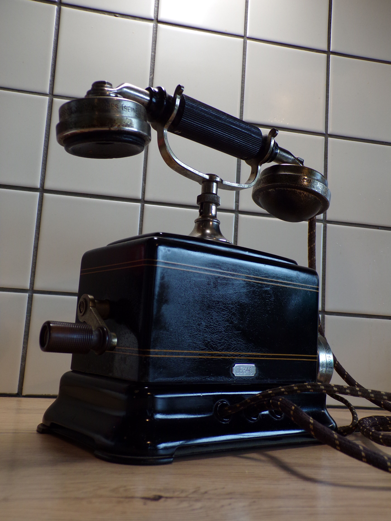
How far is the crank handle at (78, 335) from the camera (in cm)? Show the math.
Edges: (39, 335), (116, 339)
Actual size ≈ 4.5 cm
Apparent size = √((116 − 39)² + (339 − 335)²) = 77 px
Focal length ≈ 480 px
Depth = focal length × actual size / apparent size = 480 × 4.5 / 77 = 28.1 cm
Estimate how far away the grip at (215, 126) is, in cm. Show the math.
Edges: (176, 113), (261, 147)
Actual size ≈ 7.9 cm
Apparent size = √((261 − 176)² + (147 − 113)²) = 92 px
Depth = focal length × actual size / apparent size = 480 × 7.9 / 92 = 41.2 cm
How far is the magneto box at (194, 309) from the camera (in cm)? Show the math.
Edges: (78, 295), (318, 300)
Actual size ≈ 19.4 cm
Apparent size = √((318 − 78)² + (300 − 295)²) = 240 px
Depth = focal length × actual size / apparent size = 480 × 19.4 / 240 = 38.8 cm
